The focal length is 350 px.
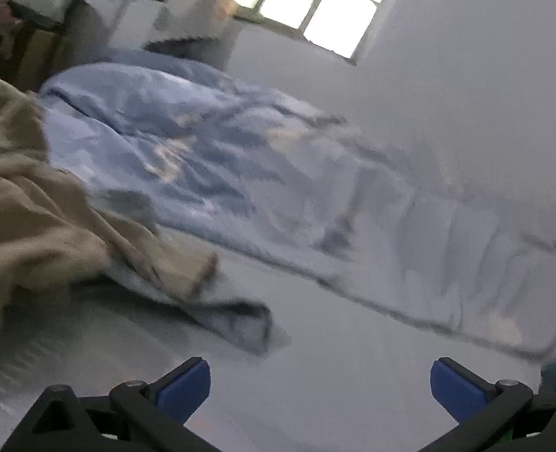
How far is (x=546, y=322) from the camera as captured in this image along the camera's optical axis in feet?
2.174

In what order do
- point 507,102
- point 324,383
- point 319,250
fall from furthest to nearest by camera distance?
point 507,102 → point 319,250 → point 324,383

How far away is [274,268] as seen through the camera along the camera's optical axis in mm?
499

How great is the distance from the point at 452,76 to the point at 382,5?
0.378m

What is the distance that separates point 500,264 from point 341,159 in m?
0.479

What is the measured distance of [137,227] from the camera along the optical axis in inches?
12.45

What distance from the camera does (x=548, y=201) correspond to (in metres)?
1.215

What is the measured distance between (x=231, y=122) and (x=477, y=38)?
1055mm

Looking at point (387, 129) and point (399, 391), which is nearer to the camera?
point (399, 391)

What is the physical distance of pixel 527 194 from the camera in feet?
3.986

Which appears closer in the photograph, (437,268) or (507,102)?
(437,268)

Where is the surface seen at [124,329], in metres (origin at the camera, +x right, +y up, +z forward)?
(-0.130, -0.081, 0.265)

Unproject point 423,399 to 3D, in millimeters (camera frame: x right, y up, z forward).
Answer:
(158, -188, 330)

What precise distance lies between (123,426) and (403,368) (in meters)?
0.376

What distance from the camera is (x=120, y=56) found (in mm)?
1016

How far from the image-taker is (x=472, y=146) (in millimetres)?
1199

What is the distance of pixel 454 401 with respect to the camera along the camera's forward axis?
0.333ft

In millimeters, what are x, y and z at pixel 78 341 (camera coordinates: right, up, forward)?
(-154, -80, 226)

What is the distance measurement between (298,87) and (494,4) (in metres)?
0.915

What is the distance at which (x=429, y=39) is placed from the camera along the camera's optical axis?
1.115 meters

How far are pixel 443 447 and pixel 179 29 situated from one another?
4.175 feet

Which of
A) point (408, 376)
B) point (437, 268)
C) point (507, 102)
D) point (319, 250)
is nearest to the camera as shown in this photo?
point (408, 376)
